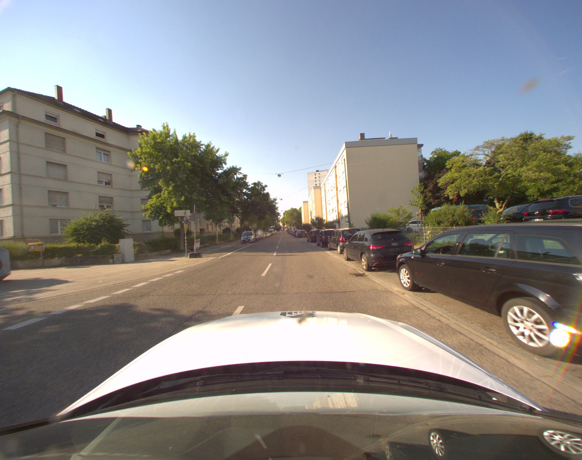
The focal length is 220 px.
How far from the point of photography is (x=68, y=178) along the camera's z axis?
2437cm

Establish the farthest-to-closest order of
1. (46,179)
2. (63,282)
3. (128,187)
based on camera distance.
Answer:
1. (128,187)
2. (46,179)
3. (63,282)

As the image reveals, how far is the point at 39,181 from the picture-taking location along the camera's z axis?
22.2 meters

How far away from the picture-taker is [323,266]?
9436mm

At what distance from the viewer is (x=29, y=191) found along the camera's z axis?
21489 mm

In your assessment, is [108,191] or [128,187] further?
[128,187]

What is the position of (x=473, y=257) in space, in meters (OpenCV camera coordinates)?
(2.77, 0.44, 3.38)

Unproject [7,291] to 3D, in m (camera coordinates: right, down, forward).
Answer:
(-9.69, 2.08, 7.33)

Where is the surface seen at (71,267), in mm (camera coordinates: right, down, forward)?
(-12626, 2169, 12305)

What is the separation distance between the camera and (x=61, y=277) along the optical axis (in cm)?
936

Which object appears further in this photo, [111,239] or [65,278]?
[111,239]

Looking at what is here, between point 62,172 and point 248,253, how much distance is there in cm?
2491

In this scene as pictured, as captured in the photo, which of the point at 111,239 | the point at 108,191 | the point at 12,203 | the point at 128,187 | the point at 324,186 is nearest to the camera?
the point at 111,239

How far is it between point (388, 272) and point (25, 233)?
3229cm

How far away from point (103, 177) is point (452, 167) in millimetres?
36665

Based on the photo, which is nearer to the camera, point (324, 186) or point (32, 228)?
point (32, 228)

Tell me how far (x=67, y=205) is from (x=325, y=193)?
182ft

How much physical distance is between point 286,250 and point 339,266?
9.07 meters

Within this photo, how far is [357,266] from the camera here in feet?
29.8

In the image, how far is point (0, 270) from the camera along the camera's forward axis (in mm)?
8615

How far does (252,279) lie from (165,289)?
2.48 m

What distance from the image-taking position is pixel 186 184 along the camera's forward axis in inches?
720

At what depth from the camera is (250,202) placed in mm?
44132
